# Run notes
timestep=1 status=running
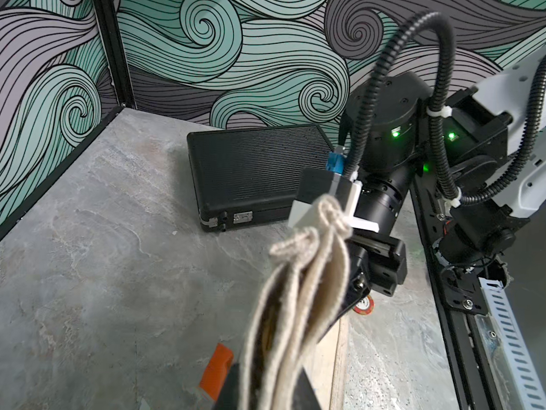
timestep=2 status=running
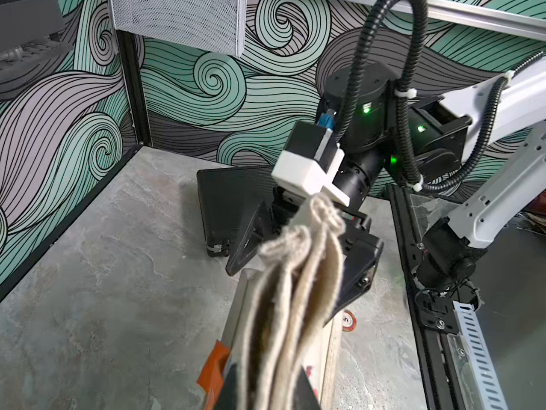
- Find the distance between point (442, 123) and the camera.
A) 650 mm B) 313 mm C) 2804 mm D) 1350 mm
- B
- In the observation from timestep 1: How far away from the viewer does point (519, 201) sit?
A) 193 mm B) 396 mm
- B
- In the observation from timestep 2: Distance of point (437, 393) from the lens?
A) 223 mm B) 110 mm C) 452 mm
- C
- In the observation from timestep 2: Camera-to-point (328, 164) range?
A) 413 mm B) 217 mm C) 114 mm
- B
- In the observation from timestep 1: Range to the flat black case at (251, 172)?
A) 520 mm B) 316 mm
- A
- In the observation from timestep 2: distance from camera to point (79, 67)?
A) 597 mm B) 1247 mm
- A
